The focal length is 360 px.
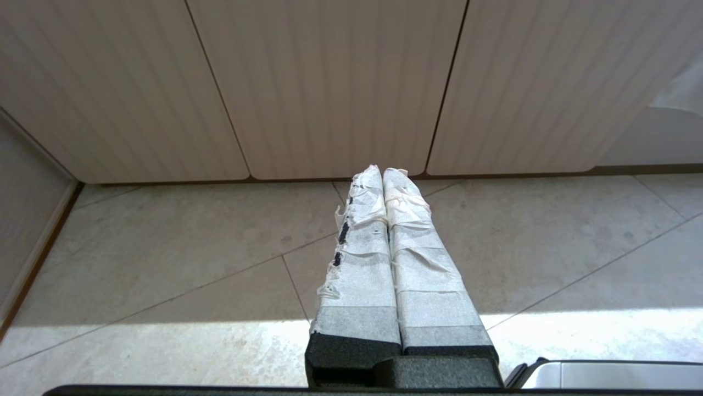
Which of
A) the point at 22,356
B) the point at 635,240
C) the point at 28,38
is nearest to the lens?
the point at 28,38

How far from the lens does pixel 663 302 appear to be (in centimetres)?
75.2

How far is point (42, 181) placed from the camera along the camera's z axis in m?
0.824

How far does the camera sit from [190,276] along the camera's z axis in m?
0.792

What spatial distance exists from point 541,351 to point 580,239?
0.993 ft

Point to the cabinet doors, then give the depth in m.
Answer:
(329, 83), 0.652 m

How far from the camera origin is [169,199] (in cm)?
91.2

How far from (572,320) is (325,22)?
746 millimetres

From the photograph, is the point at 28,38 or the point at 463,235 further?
the point at 463,235

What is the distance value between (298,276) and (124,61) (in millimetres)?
521

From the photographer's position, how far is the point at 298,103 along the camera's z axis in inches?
27.11

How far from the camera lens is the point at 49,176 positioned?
0.841 metres

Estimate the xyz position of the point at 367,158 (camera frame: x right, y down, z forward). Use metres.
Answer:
(0.035, -0.108, 0.833)

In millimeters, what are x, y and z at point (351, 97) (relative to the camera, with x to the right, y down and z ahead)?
(-2, -205, 681)

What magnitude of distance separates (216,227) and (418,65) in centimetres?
59.1

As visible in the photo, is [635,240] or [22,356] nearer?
[22,356]

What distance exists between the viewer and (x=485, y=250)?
829mm

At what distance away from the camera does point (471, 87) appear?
670mm
